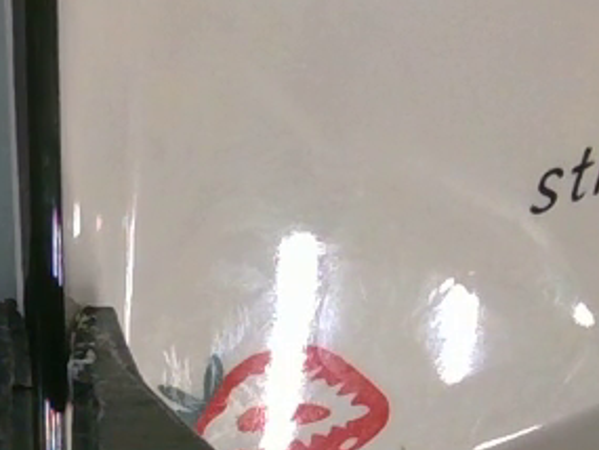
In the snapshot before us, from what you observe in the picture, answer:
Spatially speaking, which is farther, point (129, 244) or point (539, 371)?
point (539, 371)

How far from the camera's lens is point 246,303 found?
0.563 feet

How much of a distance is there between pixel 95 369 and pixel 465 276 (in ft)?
0.385

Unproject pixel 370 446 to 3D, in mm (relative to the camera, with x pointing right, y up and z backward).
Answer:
(15, -52, -222)

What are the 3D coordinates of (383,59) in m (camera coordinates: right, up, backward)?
(0.013, 0.028, -0.162)

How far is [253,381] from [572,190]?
8.4cm

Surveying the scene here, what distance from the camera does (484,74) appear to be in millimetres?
180

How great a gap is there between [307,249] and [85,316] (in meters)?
0.053

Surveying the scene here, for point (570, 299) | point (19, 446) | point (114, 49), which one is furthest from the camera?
point (570, 299)

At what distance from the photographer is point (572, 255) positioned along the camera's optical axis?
232 mm

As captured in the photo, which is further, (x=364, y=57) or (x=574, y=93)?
(x=574, y=93)

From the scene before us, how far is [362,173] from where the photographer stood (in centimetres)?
17.3

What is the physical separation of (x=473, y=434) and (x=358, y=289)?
7.7 cm

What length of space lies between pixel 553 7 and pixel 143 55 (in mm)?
86

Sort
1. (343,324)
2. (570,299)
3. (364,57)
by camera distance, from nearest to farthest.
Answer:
(364,57) < (343,324) < (570,299)

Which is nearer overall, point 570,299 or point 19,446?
point 19,446

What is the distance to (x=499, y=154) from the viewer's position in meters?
0.195

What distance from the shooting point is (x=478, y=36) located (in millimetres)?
174

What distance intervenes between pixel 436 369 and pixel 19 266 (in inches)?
4.55

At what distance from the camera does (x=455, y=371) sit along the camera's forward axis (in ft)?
0.745

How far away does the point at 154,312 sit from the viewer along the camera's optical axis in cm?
15.8

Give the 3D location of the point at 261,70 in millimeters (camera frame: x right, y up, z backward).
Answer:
(-6, 25, -146)

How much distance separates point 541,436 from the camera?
0.269m
